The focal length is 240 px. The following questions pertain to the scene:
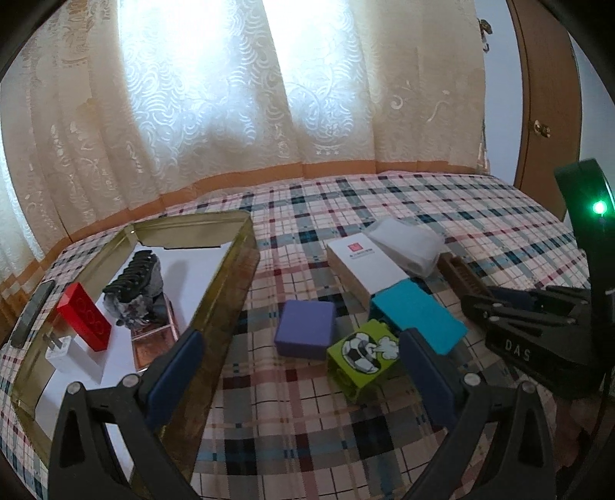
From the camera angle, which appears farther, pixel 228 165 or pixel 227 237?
pixel 228 165

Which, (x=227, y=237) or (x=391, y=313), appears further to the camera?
(x=227, y=237)

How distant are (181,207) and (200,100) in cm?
20.4

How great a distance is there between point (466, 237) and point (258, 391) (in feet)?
0.937

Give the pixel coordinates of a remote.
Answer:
[33,314]

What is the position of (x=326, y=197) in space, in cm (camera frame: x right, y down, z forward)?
(4.0, -10.2, 35.8)

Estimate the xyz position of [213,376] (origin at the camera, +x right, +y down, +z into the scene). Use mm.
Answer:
(-59, 77, 138)

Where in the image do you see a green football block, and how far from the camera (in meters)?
[363,356], 0.120 meters

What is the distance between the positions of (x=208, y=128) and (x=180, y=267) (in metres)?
0.272

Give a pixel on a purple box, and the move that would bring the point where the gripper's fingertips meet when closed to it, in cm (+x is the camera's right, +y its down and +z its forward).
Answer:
(306, 329), offset (0.4, 0.9, 2.2)

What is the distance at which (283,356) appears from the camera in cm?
15.7

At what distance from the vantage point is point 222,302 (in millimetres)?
160

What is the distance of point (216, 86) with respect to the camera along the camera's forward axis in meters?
0.294

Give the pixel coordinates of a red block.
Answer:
(83, 321)

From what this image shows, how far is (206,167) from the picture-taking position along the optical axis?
0.393m

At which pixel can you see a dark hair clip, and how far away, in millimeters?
(133, 281), 140 millimeters

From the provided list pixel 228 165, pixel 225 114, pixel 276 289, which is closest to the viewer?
pixel 276 289

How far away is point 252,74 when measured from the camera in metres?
0.275

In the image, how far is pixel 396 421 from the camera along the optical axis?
0.363ft

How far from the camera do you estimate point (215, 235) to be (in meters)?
0.257

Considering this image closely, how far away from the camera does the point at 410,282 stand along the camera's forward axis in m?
0.161

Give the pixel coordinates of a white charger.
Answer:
(63, 348)

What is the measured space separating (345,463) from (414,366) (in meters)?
0.074
